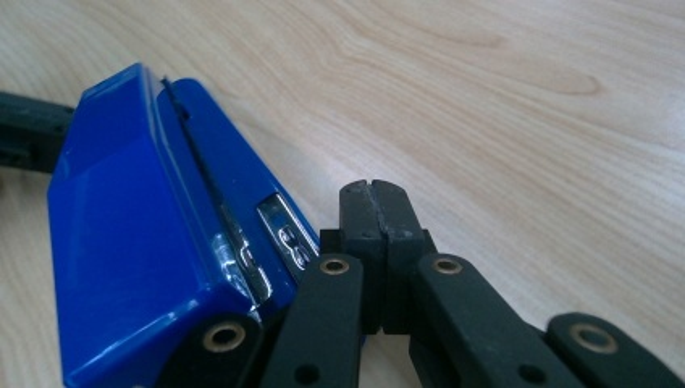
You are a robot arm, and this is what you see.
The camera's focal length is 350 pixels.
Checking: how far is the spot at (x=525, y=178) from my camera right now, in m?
about 0.114 m
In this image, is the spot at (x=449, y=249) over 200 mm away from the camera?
no
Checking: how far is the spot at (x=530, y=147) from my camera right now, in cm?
about 12.0 cm
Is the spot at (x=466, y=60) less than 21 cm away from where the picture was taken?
yes
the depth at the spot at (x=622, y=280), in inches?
about 3.7 in
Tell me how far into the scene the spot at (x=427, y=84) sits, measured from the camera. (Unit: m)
about 0.142 m
